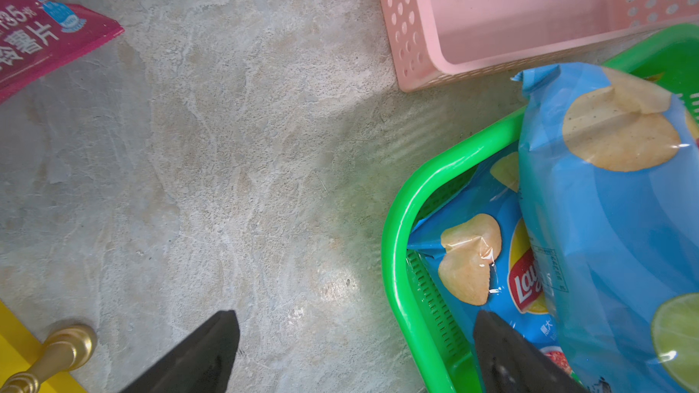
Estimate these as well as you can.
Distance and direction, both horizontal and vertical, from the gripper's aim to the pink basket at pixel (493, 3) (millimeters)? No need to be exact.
146 millimeters to the right, 115 millimeters up
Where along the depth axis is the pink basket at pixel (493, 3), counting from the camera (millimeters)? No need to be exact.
276 millimeters
